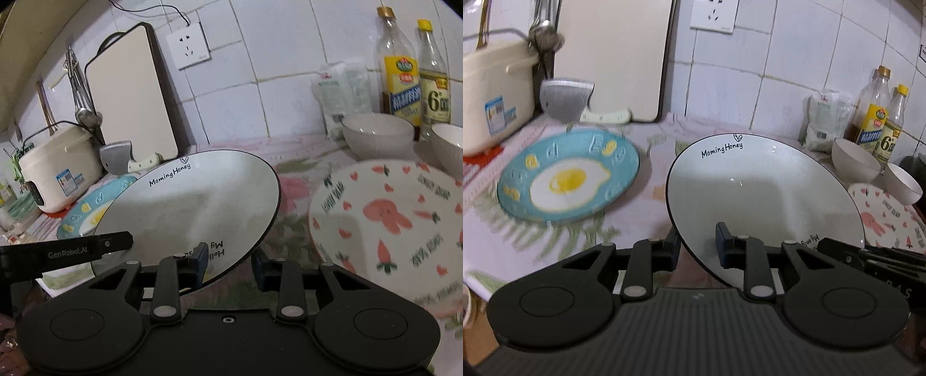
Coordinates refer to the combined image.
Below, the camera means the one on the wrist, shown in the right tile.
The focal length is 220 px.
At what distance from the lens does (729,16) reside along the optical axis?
33.2 centimetres

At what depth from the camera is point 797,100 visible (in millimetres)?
431

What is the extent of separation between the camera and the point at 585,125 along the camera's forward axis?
0.383 m

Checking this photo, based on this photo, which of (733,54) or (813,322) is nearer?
(813,322)

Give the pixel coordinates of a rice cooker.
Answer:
(492,96)

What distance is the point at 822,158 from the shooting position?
16.45 inches

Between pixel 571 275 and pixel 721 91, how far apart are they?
450mm

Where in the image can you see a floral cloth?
[636, 202]

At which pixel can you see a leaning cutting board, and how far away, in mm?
(614, 58), 359 mm

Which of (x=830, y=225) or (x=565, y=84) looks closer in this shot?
(x=830, y=225)

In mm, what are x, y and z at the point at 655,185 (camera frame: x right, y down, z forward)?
(-53, 7, 281)

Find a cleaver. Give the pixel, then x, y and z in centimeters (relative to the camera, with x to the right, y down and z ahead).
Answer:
(567, 101), at (-28.2, -17.1, 38.9)

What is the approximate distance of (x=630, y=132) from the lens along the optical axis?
38.5 cm

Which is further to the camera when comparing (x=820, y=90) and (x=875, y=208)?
(x=820, y=90)

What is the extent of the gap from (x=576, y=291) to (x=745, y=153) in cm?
22.0

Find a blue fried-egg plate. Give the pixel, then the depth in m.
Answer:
(567, 176), 0.262 m

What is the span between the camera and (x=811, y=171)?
23.1cm

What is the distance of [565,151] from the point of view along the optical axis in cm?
29.6

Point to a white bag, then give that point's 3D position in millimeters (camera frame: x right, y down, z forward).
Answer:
(825, 122), at (283, -128, 403)

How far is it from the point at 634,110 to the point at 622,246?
0.301 metres

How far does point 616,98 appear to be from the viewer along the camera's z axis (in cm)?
39.9

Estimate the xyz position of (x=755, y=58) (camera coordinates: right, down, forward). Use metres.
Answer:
(0.122, -0.253, 0.385)

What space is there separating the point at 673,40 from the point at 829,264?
453 millimetres
